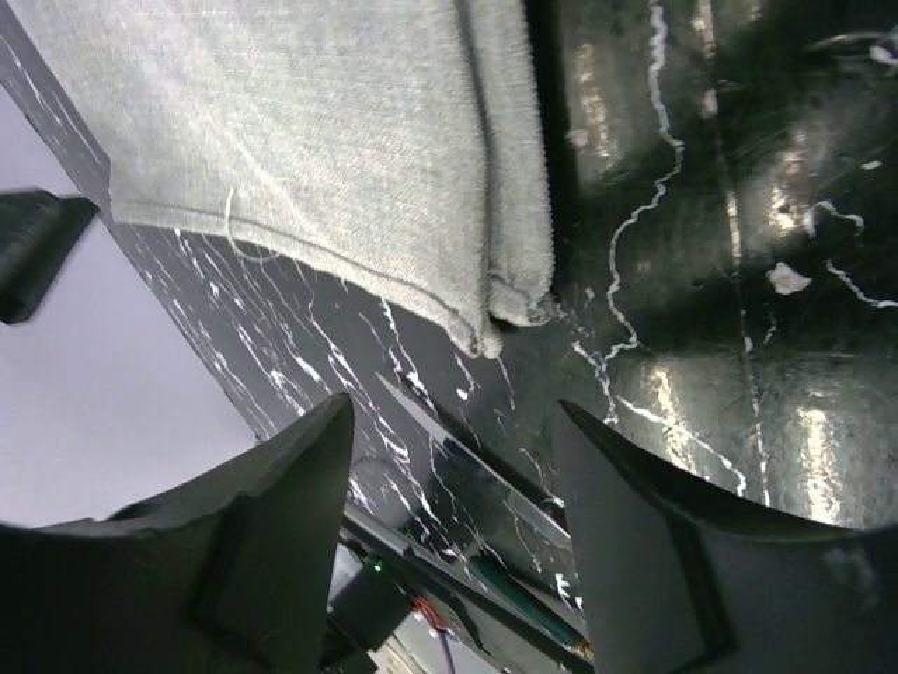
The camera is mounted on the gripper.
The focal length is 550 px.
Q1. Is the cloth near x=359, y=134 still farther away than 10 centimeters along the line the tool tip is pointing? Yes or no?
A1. No.

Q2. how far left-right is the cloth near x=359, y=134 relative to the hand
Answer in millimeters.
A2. 26 millimeters to the left.

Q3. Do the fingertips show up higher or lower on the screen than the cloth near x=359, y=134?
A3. Lower.

